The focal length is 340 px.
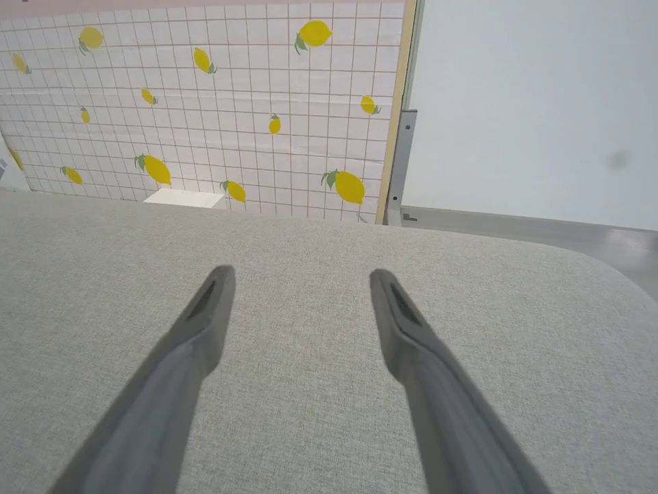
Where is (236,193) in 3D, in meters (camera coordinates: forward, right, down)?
(0.907, -0.250, -0.148)

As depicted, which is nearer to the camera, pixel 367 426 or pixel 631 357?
pixel 367 426

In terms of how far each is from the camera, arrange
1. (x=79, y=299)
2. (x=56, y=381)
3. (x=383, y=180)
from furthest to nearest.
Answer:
(x=383, y=180)
(x=79, y=299)
(x=56, y=381)

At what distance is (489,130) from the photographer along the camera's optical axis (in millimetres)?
880

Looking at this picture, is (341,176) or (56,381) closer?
(56,381)

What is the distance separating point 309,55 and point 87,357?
0.688 metres

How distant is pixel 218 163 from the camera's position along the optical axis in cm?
86.6

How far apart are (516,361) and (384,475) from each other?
5.45 inches

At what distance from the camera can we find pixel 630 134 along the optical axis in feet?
2.745

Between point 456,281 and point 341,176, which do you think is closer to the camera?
point 456,281

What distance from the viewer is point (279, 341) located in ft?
0.841

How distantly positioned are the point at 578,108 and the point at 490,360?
0.824 m

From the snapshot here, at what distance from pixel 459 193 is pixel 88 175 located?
3.584 feet

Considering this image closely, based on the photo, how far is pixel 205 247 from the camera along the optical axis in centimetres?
35.2

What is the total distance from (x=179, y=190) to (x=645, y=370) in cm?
96.7

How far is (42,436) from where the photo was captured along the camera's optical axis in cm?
18.2

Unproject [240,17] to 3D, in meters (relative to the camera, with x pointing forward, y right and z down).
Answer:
(0.680, -0.181, -0.478)

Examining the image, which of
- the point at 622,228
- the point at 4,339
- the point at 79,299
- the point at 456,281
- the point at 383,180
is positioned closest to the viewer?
the point at 4,339

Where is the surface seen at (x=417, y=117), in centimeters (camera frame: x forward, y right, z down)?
(89.1, 22.6, -33.0)

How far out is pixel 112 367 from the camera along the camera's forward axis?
0.223 m

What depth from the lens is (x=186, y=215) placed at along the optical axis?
16.36 inches

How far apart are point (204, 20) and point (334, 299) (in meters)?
0.713

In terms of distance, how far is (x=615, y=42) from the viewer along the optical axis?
29.33 inches
